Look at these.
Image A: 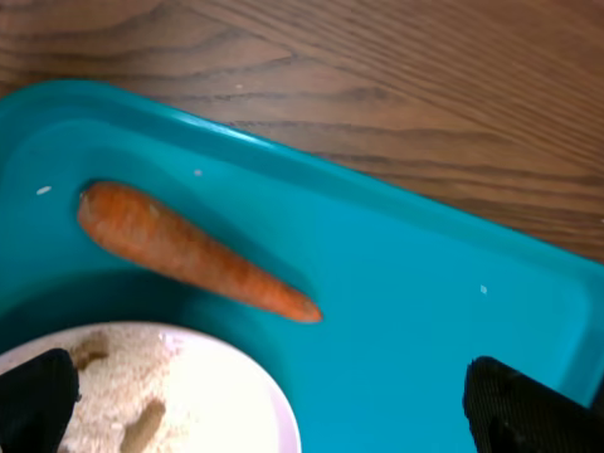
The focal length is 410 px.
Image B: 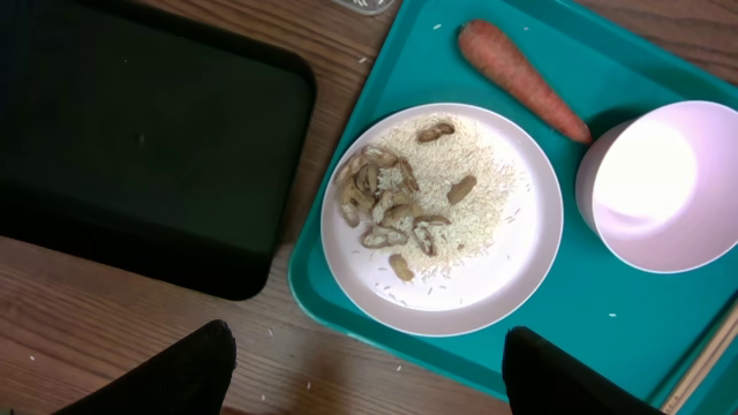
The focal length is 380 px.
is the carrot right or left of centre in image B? right
